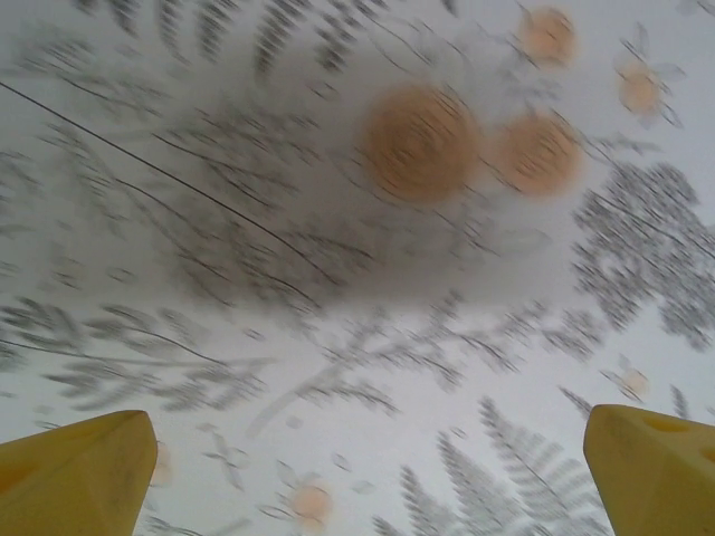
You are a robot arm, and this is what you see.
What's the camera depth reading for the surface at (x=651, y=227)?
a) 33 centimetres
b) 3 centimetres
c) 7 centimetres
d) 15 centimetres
d
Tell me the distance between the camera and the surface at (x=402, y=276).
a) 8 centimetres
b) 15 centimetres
b
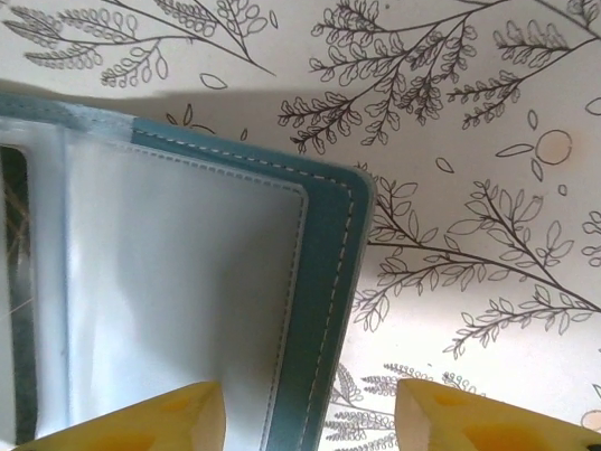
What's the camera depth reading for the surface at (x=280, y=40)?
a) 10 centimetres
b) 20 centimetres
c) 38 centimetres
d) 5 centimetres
a
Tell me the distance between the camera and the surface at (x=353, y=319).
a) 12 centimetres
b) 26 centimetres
a
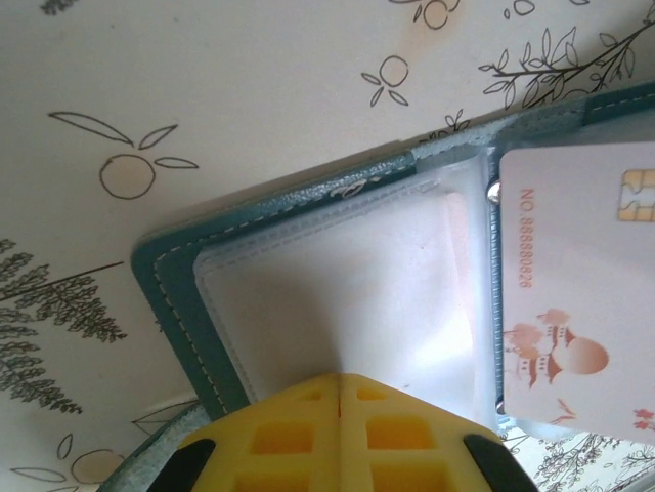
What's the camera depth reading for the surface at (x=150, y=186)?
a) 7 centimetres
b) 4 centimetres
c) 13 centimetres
a
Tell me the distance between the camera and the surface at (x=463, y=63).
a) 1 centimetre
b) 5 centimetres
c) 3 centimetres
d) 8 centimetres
d
